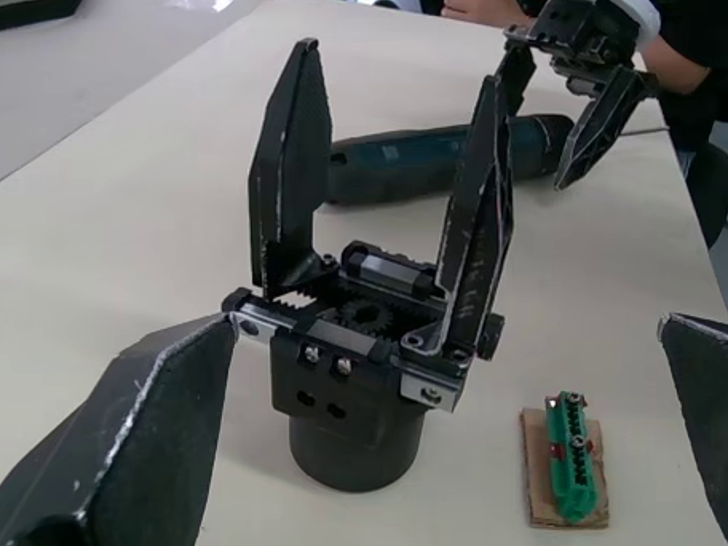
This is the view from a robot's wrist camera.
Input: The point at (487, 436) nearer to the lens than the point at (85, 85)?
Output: yes
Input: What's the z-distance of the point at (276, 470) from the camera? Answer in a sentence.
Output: It's about 216 mm away.
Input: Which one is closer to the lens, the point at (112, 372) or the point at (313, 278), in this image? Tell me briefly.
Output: Going with the point at (112, 372).
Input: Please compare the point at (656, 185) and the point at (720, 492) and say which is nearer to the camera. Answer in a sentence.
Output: Pretty sure it's the point at (720, 492).
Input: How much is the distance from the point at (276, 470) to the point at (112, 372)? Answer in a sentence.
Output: My estimate is 152 mm.
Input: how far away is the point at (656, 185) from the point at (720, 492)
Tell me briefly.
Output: Roughly 366 mm in a straight line.
